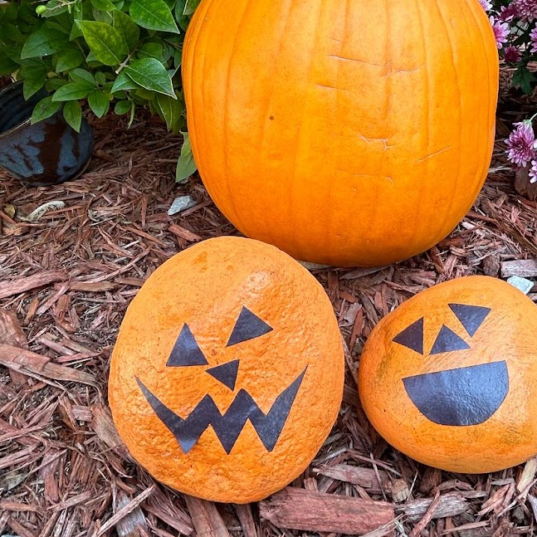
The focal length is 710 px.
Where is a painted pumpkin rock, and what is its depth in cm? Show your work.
Position in the image: (228, 371)
Edges: (207, 498), (250, 241)
Size in the image = sqrt((250 - 207)^2 + (498 - 241)^2) = 261 px
Physical size ≈ 18.2 cm
Depth = focal length * physical size / size in the image = 710 * 18.2 / 261 = 49.5 cm
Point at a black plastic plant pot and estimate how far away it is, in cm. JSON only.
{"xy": [29, 139], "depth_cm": 77.3}
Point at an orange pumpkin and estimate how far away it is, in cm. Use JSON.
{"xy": [341, 93], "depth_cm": 60.0}
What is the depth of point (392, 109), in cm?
60.5
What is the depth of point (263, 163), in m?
0.627
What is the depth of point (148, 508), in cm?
52.6
